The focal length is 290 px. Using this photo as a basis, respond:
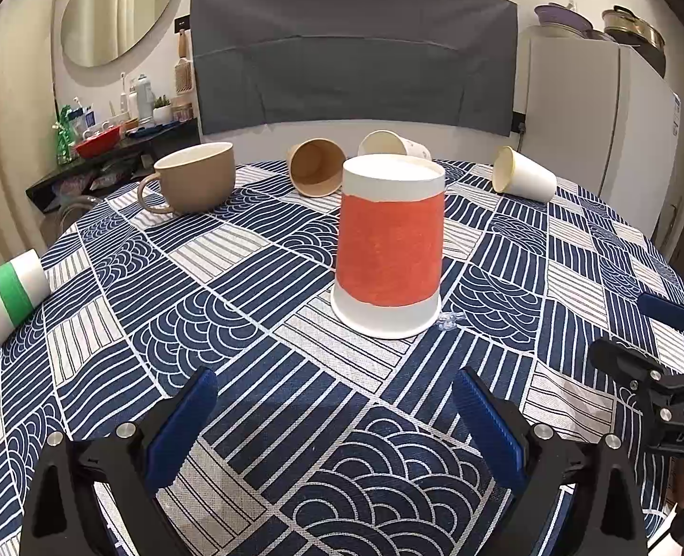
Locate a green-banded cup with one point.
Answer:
[10,289]

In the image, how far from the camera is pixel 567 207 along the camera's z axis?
0.374 meters

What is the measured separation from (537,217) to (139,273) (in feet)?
1.531

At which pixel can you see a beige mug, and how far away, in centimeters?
(197, 177), 27.1 centimeters

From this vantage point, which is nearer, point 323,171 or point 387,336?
point 387,336

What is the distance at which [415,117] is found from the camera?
884mm

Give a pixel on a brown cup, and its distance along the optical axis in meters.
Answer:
(315,168), 0.347 meters

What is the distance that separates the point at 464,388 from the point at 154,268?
0.835ft

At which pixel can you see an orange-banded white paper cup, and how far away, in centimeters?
(390, 249), 14.1 centimeters

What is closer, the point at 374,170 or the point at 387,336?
the point at 374,170

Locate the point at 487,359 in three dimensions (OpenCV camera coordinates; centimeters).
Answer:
(8.7, 4.8, 15.4)

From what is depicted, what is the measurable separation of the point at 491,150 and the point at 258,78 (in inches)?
35.14

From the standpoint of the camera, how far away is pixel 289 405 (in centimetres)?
13.3

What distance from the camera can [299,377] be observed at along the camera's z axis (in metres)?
0.146

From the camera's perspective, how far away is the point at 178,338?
0.163 meters

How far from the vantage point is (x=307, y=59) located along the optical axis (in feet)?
2.413

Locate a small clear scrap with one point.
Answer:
(451, 317)

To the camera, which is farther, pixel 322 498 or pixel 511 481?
pixel 322 498

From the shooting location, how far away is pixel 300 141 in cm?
91.2

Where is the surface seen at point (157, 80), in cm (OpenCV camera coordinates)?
(-62.9, -69.7, 68.7)

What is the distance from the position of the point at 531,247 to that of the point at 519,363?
0.167 metres

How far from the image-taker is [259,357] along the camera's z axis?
6.13 inches
